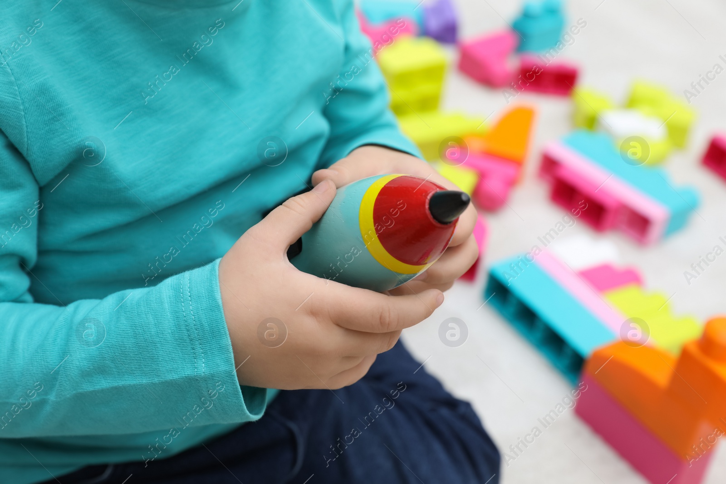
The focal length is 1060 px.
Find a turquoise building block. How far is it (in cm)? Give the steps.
Pixel: (637, 176)
Opposite edges: (572, 133), (691, 211)
Apparent span = √((691 − 572)² + (211 − 133)²) = 142 px
True span ≈ 10.2 cm
Distance = focal length × true span ÷ apparent span = 1060 × 10.2 ÷ 142 = 76.1 cm
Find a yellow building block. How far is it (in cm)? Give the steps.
Pixel: (655, 316)
Opposite edges: (613, 290), (693, 339)
Apparent span = √((693 − 613)² + (339 − 290)²) = 94 px
True span ≈ 5.9 cm
Distance = focal length × true span ÷ apparent span = 1060 × 5.9 ÷ 94 = 66.5 cm
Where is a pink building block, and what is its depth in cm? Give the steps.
Pixel: (602, 195)
Opposite edges: (542, 159), (663, 233)
Apparent span = √((663 − 542)² + (233 − 159)²) = 142 px
True span ≈ 10.1 cm
Distance = focal length × true span ÷ apparent span = 1060 × 10.1 ÷ 142 = 75.4 cm
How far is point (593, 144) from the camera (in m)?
0.783
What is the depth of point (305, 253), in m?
0.472
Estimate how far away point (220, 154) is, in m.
0.491
